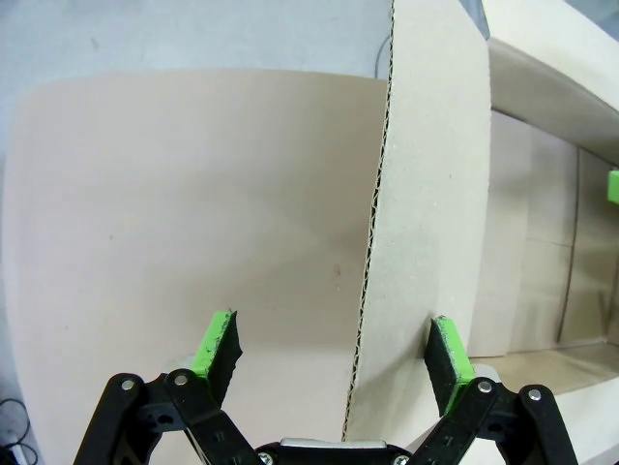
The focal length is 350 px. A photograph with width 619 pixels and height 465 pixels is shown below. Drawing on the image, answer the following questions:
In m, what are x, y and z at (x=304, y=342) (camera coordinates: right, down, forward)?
(-0.005, 0.089, 0.291)

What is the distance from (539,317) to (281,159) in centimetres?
32.4

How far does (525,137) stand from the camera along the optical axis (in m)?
0.319

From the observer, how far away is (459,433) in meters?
0.073

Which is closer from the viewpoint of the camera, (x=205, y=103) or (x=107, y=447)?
(x=107, y=447)

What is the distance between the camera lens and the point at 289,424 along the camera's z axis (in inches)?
11.45

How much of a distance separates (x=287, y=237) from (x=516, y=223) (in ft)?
0.773

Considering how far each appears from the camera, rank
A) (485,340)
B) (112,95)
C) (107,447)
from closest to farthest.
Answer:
(107,447)
(112,95)
(485,340)

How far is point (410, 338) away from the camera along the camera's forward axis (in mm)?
137

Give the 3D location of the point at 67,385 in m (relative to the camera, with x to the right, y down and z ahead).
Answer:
(-0.232, 0.141, 0.257)

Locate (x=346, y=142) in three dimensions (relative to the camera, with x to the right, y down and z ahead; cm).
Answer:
(3.2, -8.1, 29.3)

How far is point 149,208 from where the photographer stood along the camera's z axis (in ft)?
0.884

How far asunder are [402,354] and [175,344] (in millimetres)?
211

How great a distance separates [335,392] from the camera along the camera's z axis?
0.297 m

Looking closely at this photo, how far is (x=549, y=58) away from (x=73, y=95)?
1.348 ft

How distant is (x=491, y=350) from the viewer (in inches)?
12.51

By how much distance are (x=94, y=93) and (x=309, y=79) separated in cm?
19.8

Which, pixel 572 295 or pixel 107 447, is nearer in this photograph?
pixel 107 447

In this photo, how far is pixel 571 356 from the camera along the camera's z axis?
1.004 feet

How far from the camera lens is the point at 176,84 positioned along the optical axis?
269mm

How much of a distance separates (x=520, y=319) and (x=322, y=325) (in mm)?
220

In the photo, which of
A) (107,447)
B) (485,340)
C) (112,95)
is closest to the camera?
(107,447)

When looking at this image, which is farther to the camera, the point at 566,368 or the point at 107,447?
the point at 566,368
